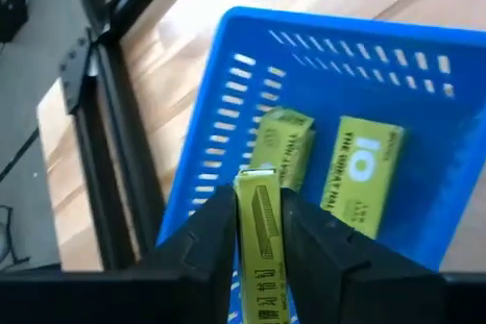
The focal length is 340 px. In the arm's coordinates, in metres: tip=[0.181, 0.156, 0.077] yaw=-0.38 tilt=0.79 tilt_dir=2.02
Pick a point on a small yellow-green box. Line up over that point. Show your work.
Small yellow-green box: pixel (258, 225)
Spot straight below the gripper: (327, 199)
Offset right in the image ≈ 0.009 m (measured parallel to the ground, though from here the point appears left of the landing spot)
Offset up in the image ≈ -0.006 m
Image right, in the arm's axes = (cos(yaw), sin(yaw)) = (cos(-0.38), sin(-0.38)) = (0.929, -0.371)
Image up, in the arm's axes = (-sin(yaw), cos(yaw)) = (0.371, 0.929)
Move = offset right · image right + offset up · image up = 0.009 · (0.929, -0.371) + (-0.006) · (0.371, 0.929) = (0.006, -0.009) m
Goal = tip + move = (0.181, 0.156) + (0.006, -0.009) = (0.187, 0.147) m
Distance to move = √(0.006² + (-0.009)²) = 0.011 m
Lined up before the move (within 0.02 m)? 0.011 < 0.02, so yes
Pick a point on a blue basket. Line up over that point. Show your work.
Blue basket: pixel (453, 108)
Spot straight below the gripper: (327, 199)
Offset right in the image ≈ 0.053 m
Offset up in the image ≈ 0.037 m
Image right, in the arm's axes = (cos(yaw), sin(yaw)) = (cos(-0.38), sin(-0.38)) = (0.929, -0.371)
Image up, in the arm's axes = (-sin(yaw), cos(yaw)) = (0.371, 0.929)
Move = offset right · image right + offset up · image up = 0.053 · (0.929, -0.371) + 0.037 · (0.371, 0.929) = (0.063, 0.015) m
Goal = tip + move = (0.181, 0.156) + (0.063, 0.015) = (0.244, 0.171) m
Distance to move = √(0.063² + 0.015²) = 0.065 m
Lined up before the move (within 0.02 m)? 0.065 ≥ 0.02, so no
